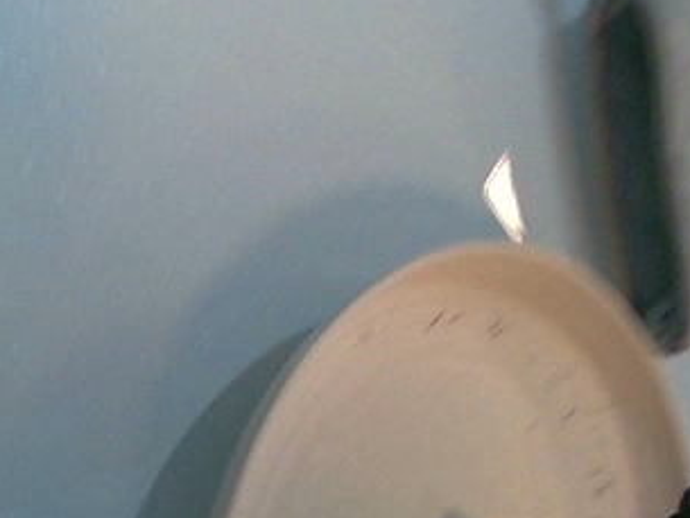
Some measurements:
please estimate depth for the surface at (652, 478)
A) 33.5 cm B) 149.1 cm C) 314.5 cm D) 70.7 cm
A
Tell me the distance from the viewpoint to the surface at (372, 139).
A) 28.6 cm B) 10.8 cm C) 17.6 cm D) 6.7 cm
A
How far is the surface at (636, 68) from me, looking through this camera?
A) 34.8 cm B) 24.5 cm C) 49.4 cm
A
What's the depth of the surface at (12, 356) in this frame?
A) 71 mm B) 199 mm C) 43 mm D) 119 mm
B
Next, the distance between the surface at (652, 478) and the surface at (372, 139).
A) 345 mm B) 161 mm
B
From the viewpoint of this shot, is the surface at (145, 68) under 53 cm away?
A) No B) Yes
B
